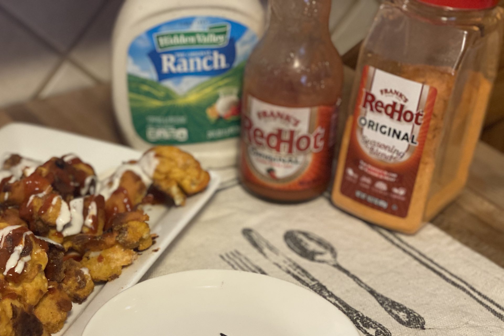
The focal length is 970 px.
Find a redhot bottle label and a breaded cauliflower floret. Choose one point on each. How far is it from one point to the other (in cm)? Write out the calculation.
Redhot bottle label: pixel (386, 141), depth ≈ 63.6 cm
Breaded cauliflower floret: pixel (178, 173), depth ≈ 66.5 cm
Offset in the image plane ≈ 13.7 cm
Depth offset = 66.5 - 63.6 = 2.9 cm
Total distance = √(offset in the image plane² + depth offset²) = √(13.7² + 2.9²) = 14.0 cm
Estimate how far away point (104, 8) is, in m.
0.844
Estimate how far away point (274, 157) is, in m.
0.674
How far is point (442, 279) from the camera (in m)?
0.627
